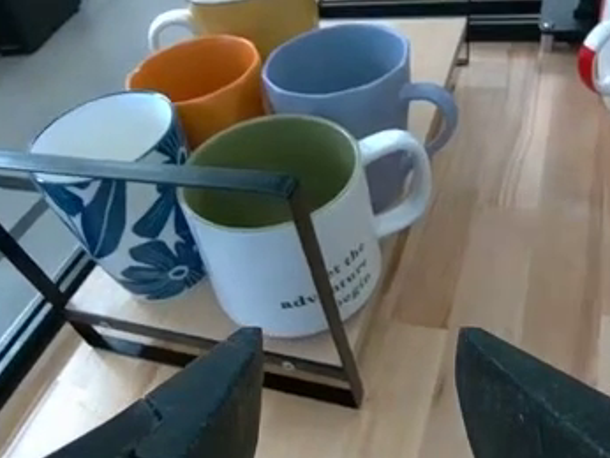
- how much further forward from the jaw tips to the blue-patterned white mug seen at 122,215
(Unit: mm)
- about 183 mm
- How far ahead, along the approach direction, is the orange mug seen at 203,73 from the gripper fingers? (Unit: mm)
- about 307 mm
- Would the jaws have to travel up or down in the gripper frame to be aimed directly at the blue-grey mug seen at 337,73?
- up
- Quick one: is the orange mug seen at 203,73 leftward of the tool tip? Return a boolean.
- true
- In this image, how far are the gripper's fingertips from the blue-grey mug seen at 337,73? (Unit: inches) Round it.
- about 12 in
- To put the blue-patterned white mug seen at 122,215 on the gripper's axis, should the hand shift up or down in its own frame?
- down
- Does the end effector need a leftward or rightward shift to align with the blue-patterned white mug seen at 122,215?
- left
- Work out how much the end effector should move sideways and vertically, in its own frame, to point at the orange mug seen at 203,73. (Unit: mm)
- left: 87 mm, up: 40 mm
